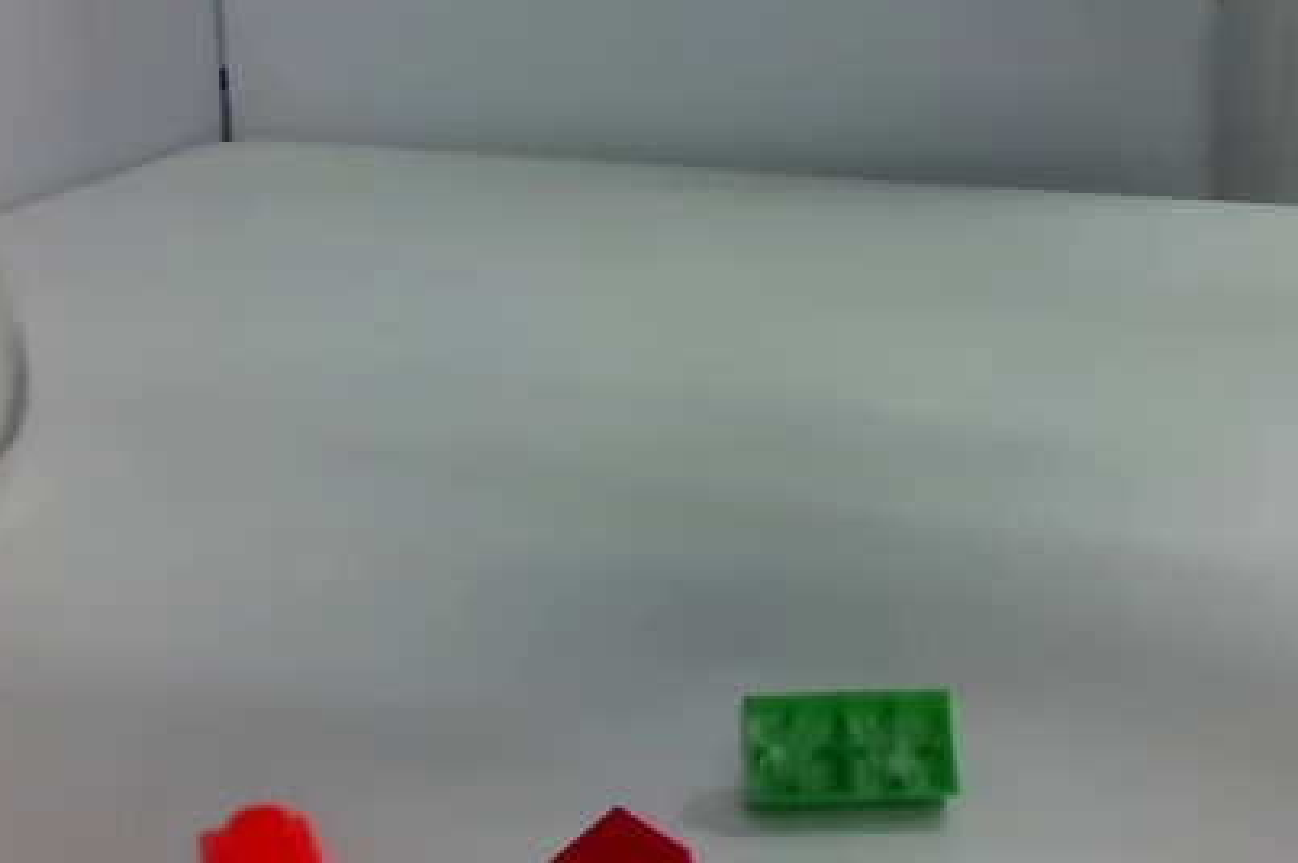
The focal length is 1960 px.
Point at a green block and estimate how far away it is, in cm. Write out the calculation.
Pixel: (819, 748)
Opposite edges: (741, 754), (954, 747)
Span in the image = √((954 − 741)² + (754 − 747)²) = 213 px
True span ≈ 3.2 cm
Depth = focal length × true span ÷ span in the image = 1960 × 3.2 ÷ 213 = 29.4 cm
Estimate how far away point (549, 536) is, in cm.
40.7
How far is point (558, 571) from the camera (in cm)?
39.0
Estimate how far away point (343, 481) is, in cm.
44.0
